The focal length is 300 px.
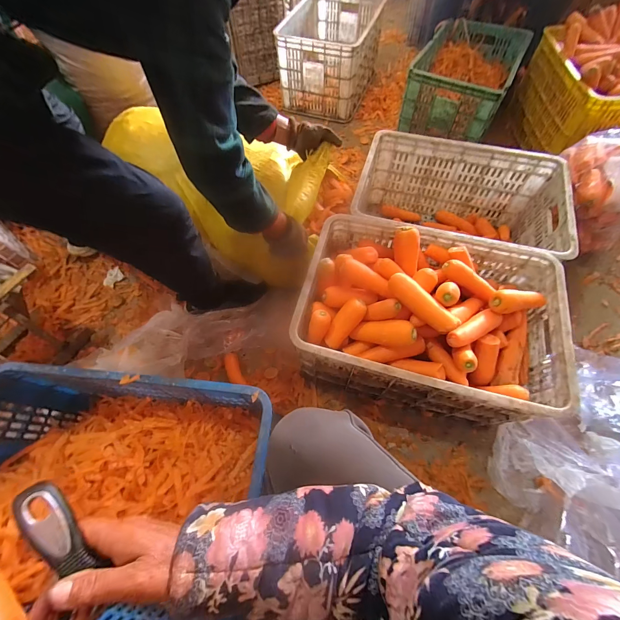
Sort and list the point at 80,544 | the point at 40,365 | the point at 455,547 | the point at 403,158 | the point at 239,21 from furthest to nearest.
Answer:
the point at 239,21 → the point at 403,158 → the point at 40,365 → the point at 80,544 → the point at 455,547

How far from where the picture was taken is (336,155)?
115.1cm

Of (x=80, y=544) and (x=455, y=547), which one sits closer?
(x=455, y=547)

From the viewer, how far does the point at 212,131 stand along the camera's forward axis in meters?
0.389

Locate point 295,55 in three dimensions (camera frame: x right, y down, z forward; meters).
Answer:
(-0.052, -0.917, 1.084)

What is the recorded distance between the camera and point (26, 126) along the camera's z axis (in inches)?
14.48

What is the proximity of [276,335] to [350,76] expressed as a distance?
977mm

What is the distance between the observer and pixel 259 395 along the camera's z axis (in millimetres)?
522

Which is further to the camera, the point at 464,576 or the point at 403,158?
the point at 403,158

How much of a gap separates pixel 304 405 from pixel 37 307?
841 millimetres

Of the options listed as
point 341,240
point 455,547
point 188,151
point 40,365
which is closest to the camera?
point 455,547

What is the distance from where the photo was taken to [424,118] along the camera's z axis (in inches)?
41.21

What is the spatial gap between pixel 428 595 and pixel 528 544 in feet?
0.244

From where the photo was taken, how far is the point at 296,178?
732 mm

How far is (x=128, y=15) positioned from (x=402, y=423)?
0.878m

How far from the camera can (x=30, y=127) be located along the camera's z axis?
37.1 centimetres

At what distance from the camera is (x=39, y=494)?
250mm

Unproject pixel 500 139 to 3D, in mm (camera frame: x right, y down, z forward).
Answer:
(734, -657, 1156)

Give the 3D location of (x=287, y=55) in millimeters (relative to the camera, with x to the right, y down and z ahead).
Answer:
(-83, -922, 1090)

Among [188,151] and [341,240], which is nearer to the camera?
[188,151]

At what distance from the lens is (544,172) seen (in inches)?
29.56

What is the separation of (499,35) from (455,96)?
348mm
